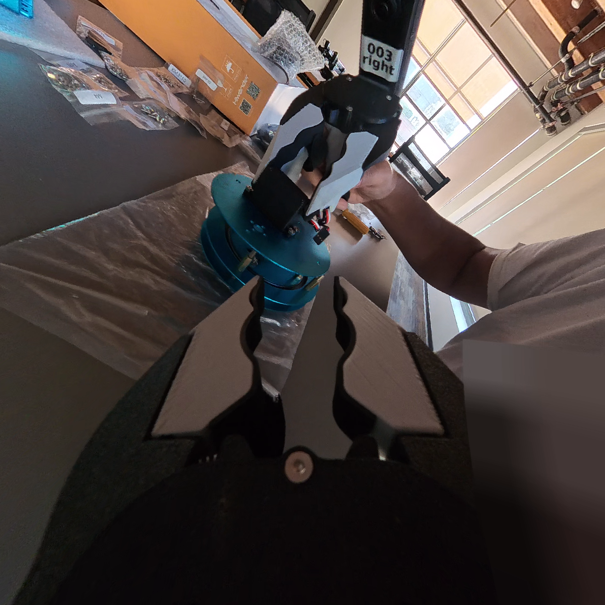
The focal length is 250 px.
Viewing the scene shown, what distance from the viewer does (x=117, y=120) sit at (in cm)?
23.4

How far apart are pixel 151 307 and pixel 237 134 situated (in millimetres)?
354

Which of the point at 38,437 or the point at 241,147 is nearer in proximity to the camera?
the point at 38,437

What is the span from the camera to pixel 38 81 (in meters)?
0.202

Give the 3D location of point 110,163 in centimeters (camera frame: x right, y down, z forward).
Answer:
(-15.4, -11.2, 20.4)

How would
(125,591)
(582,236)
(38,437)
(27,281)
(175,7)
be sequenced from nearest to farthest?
(125,591), (38,437), (27,281), (582,236), (175,7)

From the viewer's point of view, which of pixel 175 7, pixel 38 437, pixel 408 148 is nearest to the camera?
pixel 38 437

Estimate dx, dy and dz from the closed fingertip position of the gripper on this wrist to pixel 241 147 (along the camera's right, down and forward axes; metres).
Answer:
(-0.091, -0.216, 0.226)

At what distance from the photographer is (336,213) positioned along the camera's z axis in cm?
50.9

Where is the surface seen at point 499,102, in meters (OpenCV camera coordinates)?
(3.593, -3.651, 4.628)

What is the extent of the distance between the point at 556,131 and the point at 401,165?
463.4 cm

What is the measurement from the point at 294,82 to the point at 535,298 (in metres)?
0.642

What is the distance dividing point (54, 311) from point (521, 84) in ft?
21.311

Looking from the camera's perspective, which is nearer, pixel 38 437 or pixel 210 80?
pixel 38 437

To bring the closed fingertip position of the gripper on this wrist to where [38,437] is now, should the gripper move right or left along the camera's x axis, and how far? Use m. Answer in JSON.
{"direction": "left", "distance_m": 0.107}

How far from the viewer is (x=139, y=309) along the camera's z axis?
156mm

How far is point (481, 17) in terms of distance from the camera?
4128 mm

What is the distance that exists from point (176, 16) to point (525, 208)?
14.587 feet

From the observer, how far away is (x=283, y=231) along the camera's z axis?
212mm

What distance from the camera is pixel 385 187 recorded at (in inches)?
12.10

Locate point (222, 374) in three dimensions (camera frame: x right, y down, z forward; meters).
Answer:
(-0.024, 0.022, 0.076)

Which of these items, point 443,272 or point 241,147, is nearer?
point 241,147

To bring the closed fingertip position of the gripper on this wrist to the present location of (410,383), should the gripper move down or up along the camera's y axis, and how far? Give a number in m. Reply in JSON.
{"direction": "down", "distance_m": 0.038}

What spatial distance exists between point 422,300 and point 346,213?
10.644 feet

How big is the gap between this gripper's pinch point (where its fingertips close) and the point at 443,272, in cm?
34.9

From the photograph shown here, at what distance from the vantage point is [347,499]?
4.7 cm

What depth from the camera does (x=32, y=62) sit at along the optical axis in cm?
20.9
